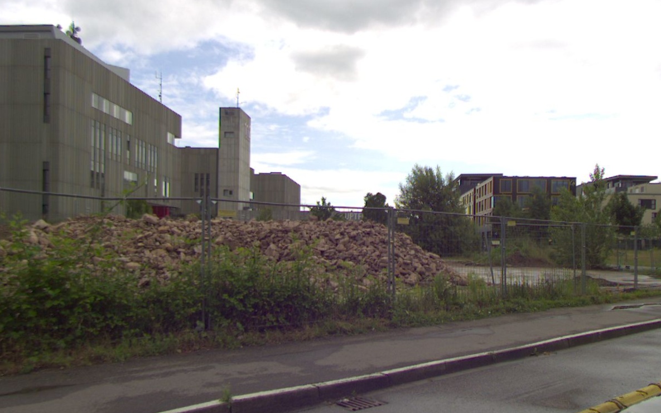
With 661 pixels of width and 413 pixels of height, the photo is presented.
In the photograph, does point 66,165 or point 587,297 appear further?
point 66,165

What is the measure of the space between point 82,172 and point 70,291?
69.7 metres

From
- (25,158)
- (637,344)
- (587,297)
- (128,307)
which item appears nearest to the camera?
(128,307)

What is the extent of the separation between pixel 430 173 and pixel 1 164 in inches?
1938

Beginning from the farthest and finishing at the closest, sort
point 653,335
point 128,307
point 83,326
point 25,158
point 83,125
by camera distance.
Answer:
1. point 83,125
2. point 25,158
3. point 653,335
4. point 128,307
5. point 83,326

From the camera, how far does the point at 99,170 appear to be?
75.0 metres

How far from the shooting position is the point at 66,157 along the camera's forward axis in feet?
221

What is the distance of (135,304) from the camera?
7461 millimetres

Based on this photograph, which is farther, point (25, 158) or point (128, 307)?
point (25, 158)

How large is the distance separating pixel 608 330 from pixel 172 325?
7.30 metres

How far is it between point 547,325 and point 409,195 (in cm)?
4395

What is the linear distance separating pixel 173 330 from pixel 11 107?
69387mm

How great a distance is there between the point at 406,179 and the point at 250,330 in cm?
4615

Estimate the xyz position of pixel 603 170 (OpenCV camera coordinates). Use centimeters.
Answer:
(1708, -218, 3400)

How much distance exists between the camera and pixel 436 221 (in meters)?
50.4

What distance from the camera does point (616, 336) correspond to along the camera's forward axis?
9.45 m

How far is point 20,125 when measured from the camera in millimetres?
66381

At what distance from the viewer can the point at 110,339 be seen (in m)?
7.18

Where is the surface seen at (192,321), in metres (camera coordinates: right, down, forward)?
(-1.88, 1.53, 7.59)

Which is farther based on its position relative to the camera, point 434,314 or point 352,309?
point 434,314

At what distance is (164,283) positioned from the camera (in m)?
7.77

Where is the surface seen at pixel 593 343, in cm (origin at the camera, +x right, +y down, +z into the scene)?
(433, 217, 878)

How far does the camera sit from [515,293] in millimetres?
12222
